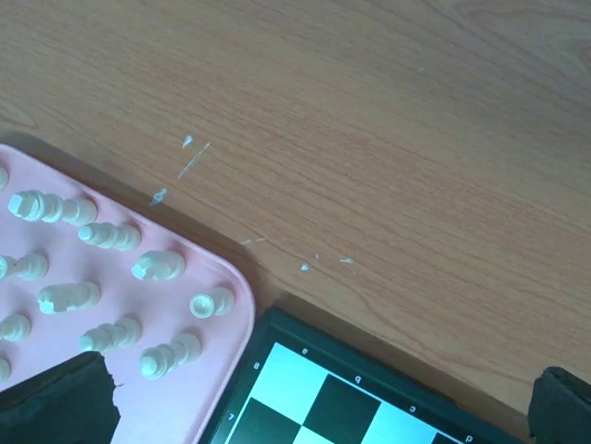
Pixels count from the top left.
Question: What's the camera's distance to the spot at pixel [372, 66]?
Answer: 0.259 meters

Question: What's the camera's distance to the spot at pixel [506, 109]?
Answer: 0.243 meters

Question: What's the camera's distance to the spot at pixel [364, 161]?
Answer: 0.255 meters

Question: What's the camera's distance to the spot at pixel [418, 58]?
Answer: 0.255 meters

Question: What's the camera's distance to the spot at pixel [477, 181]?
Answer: 0.243 meters

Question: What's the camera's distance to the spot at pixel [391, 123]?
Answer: 0.254 meters

